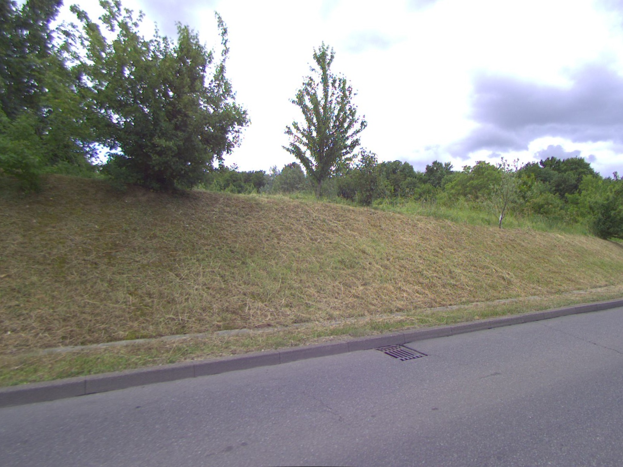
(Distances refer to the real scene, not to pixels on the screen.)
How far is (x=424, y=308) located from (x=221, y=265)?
3895mm

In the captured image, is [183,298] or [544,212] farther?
[544,212]

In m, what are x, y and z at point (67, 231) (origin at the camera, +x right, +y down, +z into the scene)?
(-4.23, -0.04, 6.66)

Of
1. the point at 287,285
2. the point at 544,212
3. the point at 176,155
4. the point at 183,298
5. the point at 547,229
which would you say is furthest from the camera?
the point at 544,212

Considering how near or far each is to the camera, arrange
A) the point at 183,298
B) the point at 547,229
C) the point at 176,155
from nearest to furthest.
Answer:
1. the point at 183,298
2. the point at 176,155
3. the point at 547,229

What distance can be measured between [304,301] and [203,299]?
174 cm

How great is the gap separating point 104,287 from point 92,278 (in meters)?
0.25

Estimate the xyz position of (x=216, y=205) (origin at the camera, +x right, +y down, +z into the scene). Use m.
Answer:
(-2.23, -0.63, 9.05)

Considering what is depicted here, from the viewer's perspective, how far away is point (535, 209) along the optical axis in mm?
19084

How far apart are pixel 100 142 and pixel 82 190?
3.40 feet

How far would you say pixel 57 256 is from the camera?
19.9 feet

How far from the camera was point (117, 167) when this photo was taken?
8612 millimetres

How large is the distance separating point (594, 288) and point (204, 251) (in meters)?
10.5

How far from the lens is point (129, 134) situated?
890 centimetres

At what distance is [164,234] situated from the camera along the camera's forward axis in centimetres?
743

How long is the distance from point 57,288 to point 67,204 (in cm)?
249

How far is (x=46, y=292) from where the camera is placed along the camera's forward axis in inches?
213

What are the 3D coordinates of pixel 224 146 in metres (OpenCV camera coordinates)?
(-2.27, -2.16, 10.00)

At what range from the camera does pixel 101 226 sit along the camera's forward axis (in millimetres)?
7055

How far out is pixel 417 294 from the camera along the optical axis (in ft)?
26.5

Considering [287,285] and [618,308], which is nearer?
[287,285]

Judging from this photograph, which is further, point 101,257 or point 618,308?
point 618,308

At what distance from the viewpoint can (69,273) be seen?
5.86 m
